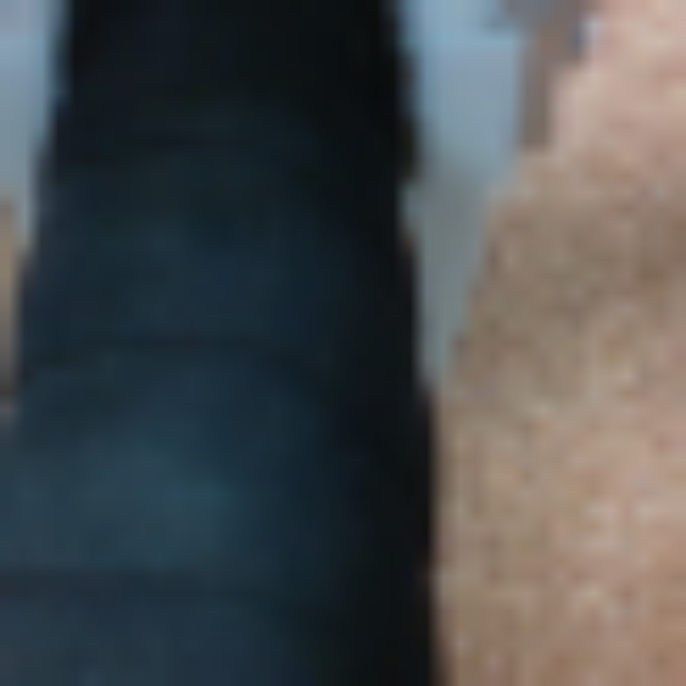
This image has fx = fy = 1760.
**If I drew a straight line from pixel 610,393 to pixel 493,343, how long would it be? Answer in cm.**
2.6

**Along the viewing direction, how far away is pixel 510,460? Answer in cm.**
29.7

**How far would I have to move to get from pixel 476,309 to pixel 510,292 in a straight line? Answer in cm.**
0.7

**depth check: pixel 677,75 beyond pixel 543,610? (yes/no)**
yes

